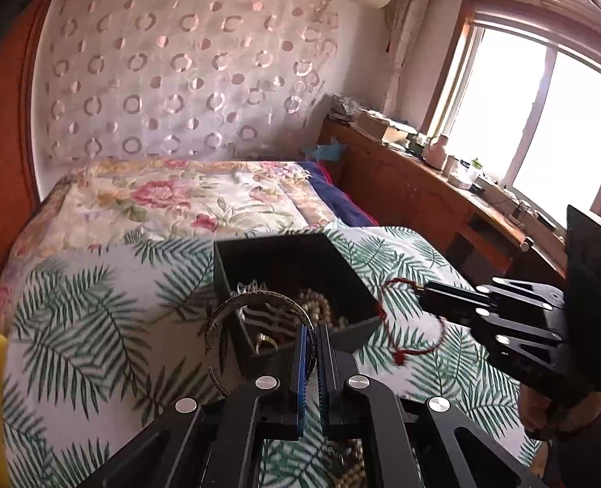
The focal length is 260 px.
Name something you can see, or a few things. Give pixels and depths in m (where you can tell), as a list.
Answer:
- cluttered wooden sideboard (417, 192): 1.420 m
- silver bangle (244, 300)
- open black box (278, 259): 0.281 m
- pearl necklace (345, 485)
- floral quilt (178, 200): 0.915 m

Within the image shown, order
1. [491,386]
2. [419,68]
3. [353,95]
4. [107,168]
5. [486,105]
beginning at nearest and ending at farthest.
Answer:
[491,386], [107,168], [486,105], [419,68], [353,95]

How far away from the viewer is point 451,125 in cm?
161.3

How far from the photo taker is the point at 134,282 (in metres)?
0.242

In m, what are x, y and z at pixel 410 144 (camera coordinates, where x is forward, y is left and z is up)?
(1.699, -0.808, 0.757)

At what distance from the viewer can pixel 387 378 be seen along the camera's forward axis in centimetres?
22.1

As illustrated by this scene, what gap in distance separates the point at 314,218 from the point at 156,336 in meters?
0.853

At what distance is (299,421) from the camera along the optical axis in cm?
6.4

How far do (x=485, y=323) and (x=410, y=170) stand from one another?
1517 millimetres

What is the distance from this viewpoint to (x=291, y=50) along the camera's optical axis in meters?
1.583

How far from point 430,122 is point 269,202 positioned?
1485mm

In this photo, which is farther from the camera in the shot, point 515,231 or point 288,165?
point 288,165

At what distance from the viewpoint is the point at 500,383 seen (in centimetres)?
22.8

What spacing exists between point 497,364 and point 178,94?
2.059 metres

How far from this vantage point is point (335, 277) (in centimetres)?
27.6

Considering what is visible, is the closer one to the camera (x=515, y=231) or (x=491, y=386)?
(x=491, y=386)

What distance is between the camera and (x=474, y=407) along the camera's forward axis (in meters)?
0.198

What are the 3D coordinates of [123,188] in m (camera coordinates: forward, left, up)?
(0.907, 0.761, 0.256)
